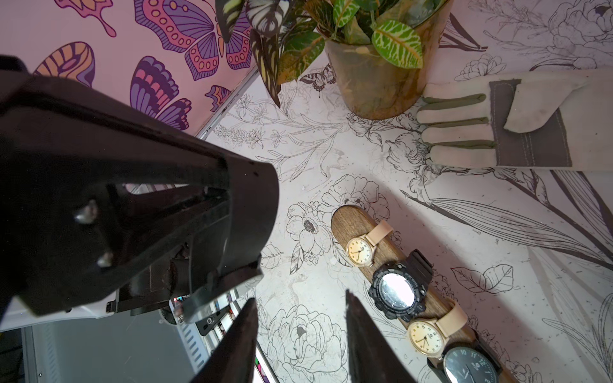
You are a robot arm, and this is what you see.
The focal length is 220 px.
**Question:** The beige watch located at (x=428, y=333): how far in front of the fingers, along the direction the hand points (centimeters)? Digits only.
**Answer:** 6.9

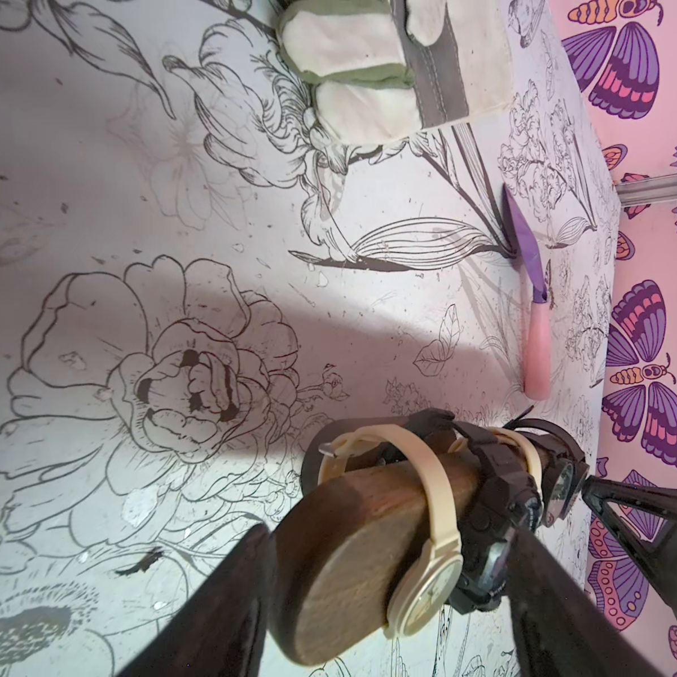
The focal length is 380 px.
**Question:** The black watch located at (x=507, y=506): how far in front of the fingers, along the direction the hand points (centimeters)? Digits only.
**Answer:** 4.4

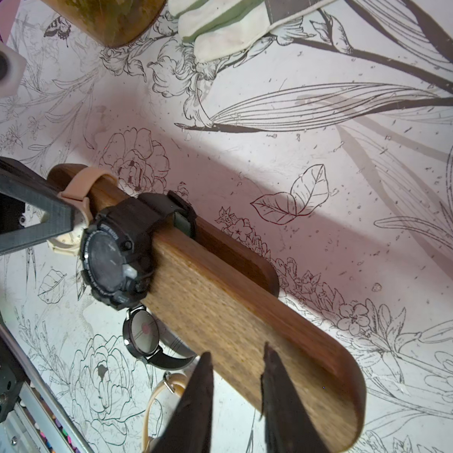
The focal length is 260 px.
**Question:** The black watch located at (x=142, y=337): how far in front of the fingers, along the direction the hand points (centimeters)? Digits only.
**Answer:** 9.8

